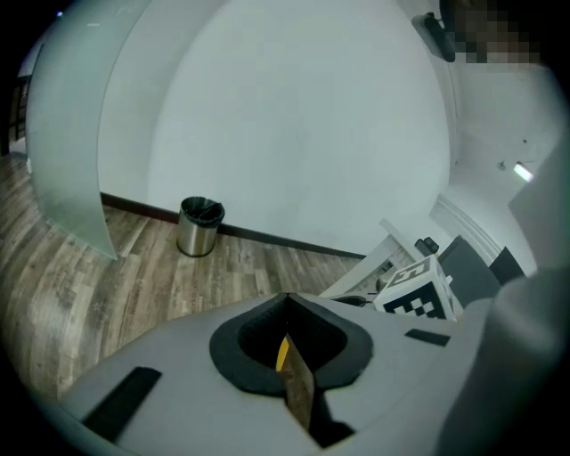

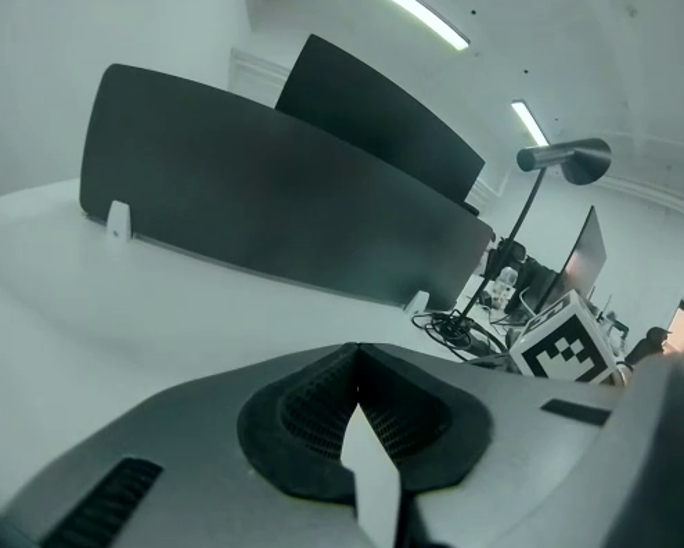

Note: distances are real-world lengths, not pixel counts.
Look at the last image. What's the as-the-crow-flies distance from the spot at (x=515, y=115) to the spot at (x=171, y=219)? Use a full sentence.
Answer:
As the crow flies, the spot at (x=515, y=115) to the spot at (x=171, y=219) is 4.579m.
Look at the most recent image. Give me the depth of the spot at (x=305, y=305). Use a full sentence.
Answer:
The spot at (x=305, y=305) is at a depth of 0.338m.
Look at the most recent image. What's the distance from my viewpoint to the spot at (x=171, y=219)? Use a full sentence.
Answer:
The camera's distance to the spot at (x=171, y=219) comes out to 0.260m.
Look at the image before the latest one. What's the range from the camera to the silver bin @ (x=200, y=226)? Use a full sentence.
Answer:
The scene depth at the silver bin @ (x=200, y=226) is 0.632m.
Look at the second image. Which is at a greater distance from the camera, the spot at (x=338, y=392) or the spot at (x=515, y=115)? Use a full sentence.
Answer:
Between the spot at (x=338, y=392) and the spot at (x=515, y=115), the greater distance from the camera belongs to the spot at (x=515, y=115).
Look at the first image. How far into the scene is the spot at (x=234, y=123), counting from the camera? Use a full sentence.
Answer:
From the lens, the spot at (x=234, y=123) is about 0.599m away.
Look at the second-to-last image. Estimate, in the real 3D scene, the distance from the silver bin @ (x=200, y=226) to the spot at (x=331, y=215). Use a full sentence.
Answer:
The Euclidean distance from the silver bin @ (x=200, y=226) to the spot at (x=331, y=215) measures 1.105m.
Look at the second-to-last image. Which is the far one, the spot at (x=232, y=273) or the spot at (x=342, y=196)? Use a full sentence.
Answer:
Ranking the spot at (x=232, y=273) and the spot at (x=342, y=196) by depth, the farther comes out as the spot at (x=342, y=196).
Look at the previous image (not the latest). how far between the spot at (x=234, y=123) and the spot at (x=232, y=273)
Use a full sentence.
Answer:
The segment joining the spot at (x=234, y=123) and the spot at (x=232, y=273) has a length of 0.894m.
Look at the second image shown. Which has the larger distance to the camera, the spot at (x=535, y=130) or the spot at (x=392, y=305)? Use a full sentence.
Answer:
Of the spot at (x=535, y=130) and the spot at (x=392, y=305), the one with the larger depth is the spot at (x=535, y=130).
